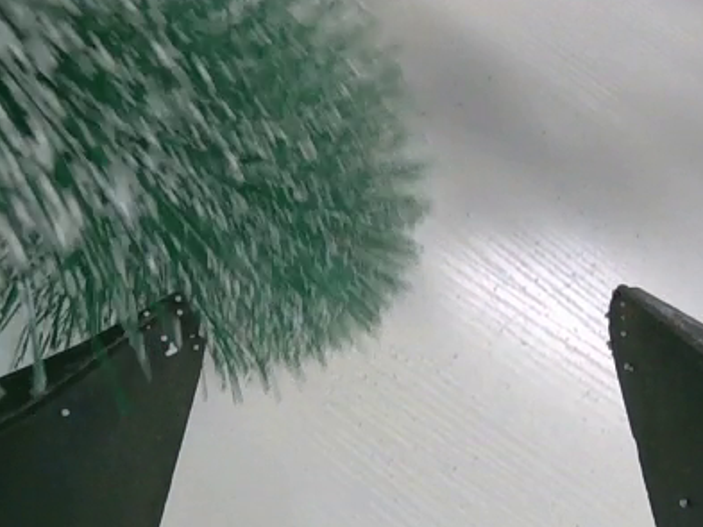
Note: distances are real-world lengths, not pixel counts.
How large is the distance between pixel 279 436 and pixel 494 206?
0.567ft

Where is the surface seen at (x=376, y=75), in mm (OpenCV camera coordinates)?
(15, -110, 404)

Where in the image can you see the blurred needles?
(104,92)

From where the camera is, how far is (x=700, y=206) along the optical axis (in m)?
0.41

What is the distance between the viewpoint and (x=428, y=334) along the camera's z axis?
38.4 cm

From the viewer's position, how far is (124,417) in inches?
4.49

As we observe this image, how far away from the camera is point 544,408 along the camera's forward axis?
38.4 centimetres

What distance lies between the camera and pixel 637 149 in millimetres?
411

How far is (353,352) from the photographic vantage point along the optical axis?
1.248ft

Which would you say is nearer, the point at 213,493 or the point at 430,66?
the point at 213,493

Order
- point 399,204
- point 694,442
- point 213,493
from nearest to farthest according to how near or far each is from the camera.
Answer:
point 694,442
point 213,493
point 399,204

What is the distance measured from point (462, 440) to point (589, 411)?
7.5 cm

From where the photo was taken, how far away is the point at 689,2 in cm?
42.8

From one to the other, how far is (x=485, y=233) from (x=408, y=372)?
9.0 cm

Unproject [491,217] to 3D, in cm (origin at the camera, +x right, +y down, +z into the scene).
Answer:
(8.0, -2.7, 39.7)

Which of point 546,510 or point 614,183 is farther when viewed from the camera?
point 614,183

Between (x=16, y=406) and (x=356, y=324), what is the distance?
29.6 centimetres

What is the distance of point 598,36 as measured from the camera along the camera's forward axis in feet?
1.38
